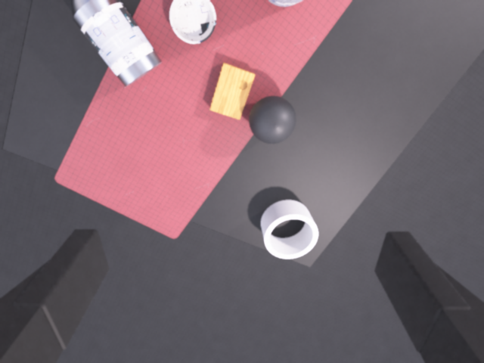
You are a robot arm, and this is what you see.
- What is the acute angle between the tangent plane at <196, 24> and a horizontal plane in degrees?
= 0
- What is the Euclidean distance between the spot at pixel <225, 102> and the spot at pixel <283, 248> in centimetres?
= 28
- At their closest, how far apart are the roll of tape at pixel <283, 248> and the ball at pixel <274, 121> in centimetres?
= 12
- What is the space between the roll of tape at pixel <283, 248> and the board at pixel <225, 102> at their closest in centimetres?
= 17
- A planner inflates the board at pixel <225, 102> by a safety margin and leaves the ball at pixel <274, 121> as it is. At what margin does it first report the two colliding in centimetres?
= 1
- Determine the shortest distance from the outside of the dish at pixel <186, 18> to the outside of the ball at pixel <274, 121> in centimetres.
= 10
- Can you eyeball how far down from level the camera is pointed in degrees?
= 63
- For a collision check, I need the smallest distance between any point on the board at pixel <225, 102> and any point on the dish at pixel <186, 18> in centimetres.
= 3
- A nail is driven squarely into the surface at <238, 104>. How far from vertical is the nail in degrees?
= 0
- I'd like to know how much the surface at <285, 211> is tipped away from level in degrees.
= 90
